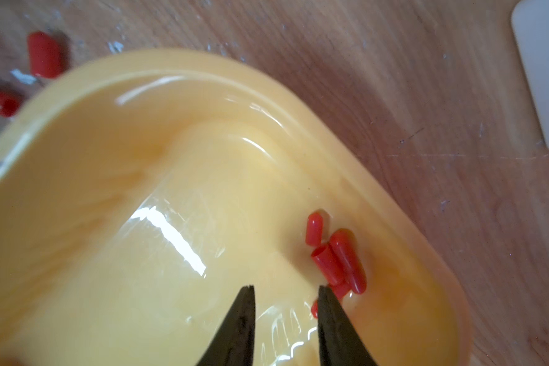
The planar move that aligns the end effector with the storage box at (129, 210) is 9.0 cm to the left and 2.4 cm up.
